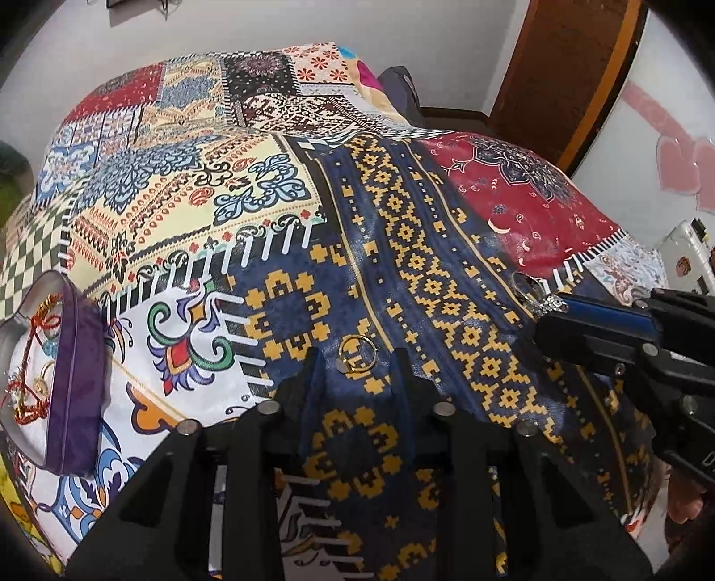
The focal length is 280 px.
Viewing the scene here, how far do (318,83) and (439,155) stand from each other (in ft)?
1.443

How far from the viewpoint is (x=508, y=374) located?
0.106 m

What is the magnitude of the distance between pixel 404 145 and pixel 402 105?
4.110ft

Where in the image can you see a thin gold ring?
(356,352)

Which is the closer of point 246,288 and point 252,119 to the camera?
point 246,288

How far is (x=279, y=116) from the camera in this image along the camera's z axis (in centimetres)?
37.7

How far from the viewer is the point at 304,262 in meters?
0.129

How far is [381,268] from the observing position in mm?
144

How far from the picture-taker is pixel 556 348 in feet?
0.278

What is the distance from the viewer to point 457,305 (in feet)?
0.435

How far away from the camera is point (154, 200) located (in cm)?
12.0

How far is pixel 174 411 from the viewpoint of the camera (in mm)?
94

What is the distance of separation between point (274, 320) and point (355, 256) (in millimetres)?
52

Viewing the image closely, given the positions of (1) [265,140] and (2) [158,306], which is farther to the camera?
(1) [265,140]

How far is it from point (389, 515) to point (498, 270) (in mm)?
137

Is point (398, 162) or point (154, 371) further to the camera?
point (398, 162)

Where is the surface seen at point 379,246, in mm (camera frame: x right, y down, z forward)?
(11, -22, 145)

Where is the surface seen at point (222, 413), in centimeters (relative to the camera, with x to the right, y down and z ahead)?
(-5.9, 5.4, 10.0)
